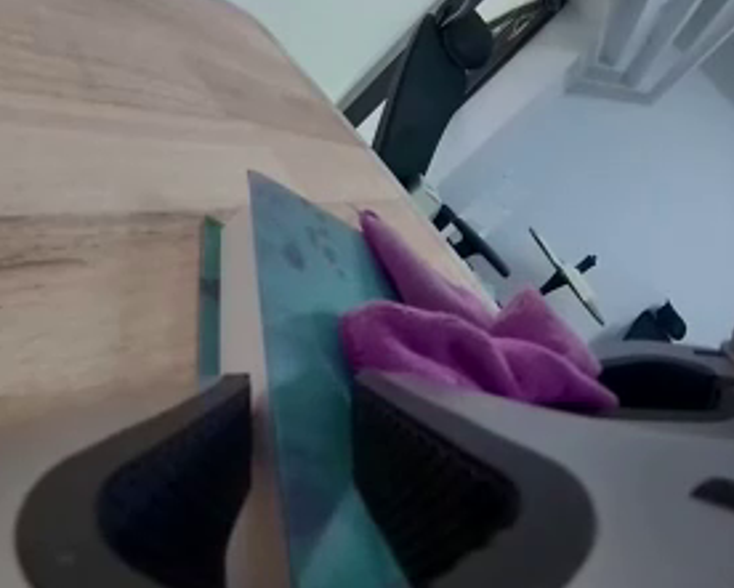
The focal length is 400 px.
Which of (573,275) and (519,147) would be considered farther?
(519,147)

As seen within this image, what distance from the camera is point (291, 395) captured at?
125mm

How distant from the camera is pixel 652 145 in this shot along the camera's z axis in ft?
8.502

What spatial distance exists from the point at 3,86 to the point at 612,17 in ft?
8.608

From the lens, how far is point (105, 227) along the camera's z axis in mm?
124

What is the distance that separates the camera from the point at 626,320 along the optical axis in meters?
2.914

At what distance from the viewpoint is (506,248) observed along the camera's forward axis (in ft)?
9.898

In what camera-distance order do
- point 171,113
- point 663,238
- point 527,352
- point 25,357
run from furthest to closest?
point 663,238
point 171,113
point 527,352
point 25,357

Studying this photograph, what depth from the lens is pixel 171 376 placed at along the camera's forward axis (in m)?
0.121

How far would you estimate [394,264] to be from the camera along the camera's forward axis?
18.7cm

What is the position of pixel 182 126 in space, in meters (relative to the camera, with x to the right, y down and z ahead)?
(-0.103, -0.091, 0.194)

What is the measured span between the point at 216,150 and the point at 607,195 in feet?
10.542

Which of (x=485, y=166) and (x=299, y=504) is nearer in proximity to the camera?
(x=299, y=504)

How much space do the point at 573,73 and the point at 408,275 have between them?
9.421 ft

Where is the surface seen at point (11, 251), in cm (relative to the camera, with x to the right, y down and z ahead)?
(-10.4, -0.7, 9.1)

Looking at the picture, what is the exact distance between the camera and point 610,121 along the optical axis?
8.624 ft

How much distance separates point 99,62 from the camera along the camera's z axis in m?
0.161

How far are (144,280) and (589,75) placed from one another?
11.132 ft

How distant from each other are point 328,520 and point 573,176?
321.3cm

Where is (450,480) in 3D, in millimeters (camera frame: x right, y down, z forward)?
(16, 36, 78)

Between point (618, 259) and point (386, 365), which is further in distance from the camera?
point (618, 259)

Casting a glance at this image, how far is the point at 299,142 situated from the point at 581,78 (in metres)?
3.168

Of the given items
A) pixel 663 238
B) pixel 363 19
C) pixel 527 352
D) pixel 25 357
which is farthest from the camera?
pixel 663 238
